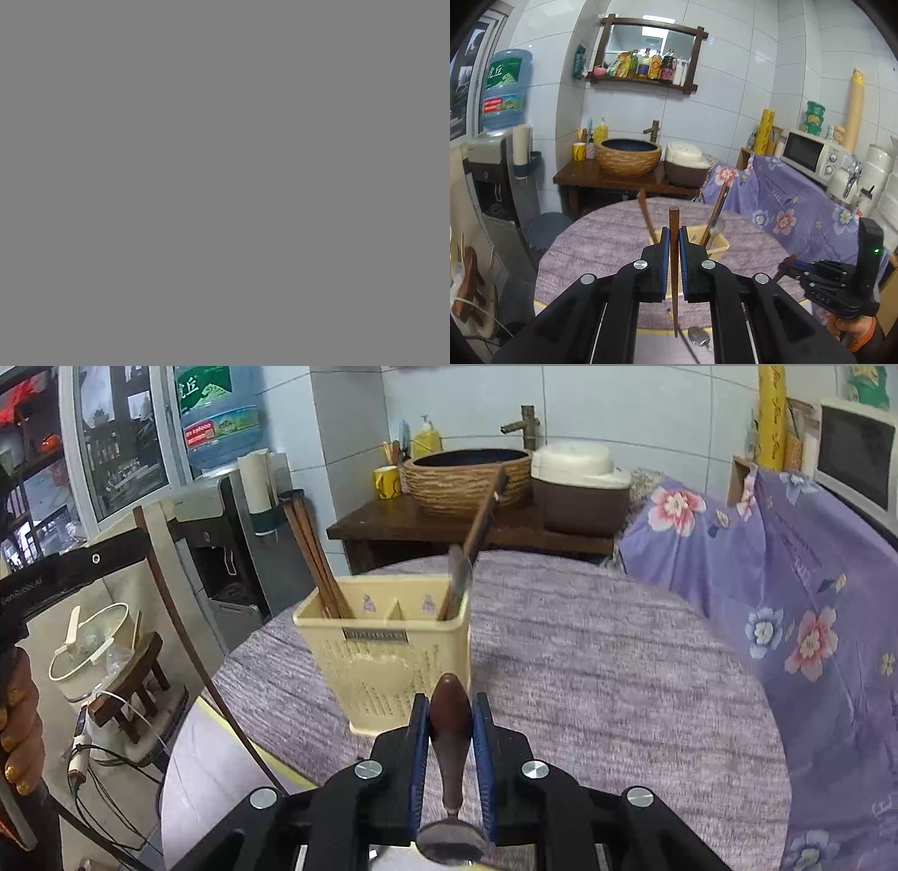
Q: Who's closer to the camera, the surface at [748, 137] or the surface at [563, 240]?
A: the surface at [563, 240]
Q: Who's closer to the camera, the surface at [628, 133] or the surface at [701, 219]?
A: the surface at [701, 219]
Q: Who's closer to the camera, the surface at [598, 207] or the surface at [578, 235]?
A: the surface at [578, 235]
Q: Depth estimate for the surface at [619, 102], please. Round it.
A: roughly 104 centimetres
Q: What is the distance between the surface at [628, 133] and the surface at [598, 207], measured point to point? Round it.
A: roughly 55 centimetres
